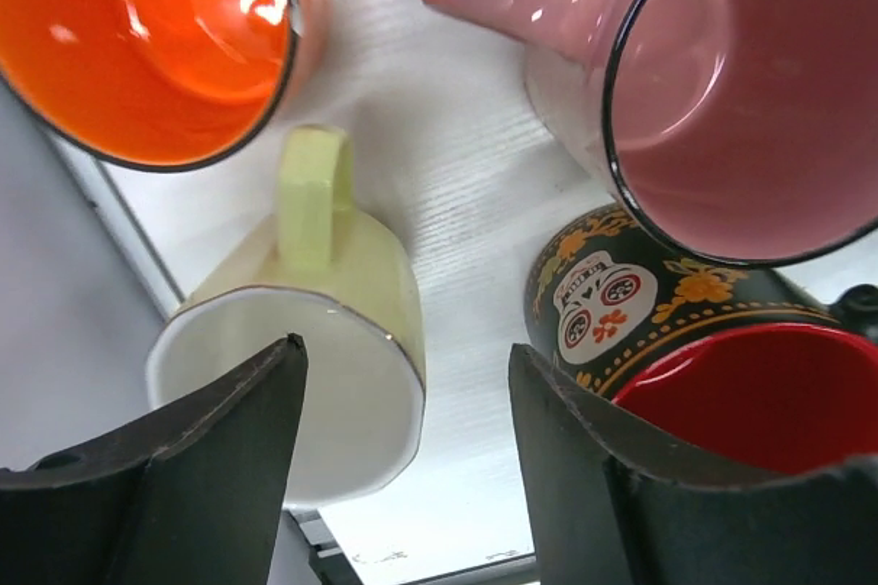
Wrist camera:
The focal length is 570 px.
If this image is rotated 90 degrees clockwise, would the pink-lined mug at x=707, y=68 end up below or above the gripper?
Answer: Below.
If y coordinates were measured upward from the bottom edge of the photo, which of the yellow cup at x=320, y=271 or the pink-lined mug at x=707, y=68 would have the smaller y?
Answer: The yellow cup.
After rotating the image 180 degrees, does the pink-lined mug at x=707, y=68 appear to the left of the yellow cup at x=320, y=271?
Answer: Yes.
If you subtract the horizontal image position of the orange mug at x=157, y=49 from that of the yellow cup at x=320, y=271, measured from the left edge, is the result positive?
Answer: Yes.
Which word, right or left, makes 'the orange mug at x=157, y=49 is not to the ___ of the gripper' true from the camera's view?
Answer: Right.
